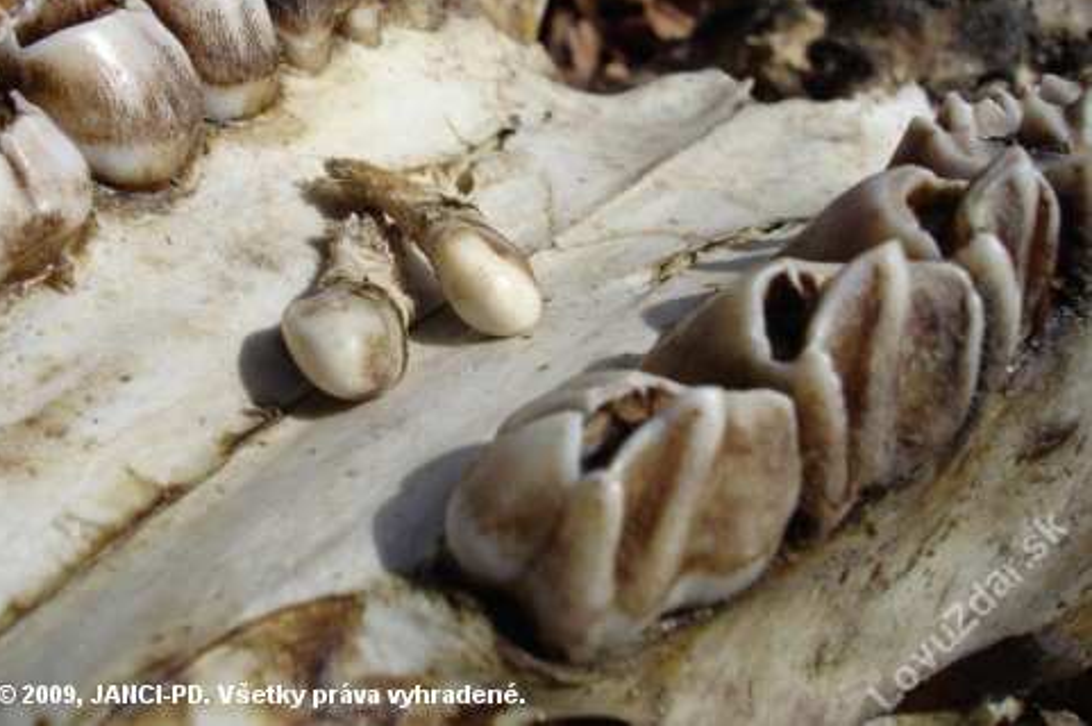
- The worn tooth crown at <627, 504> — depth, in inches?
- 5.2 in
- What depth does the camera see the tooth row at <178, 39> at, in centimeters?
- 17.2 cm
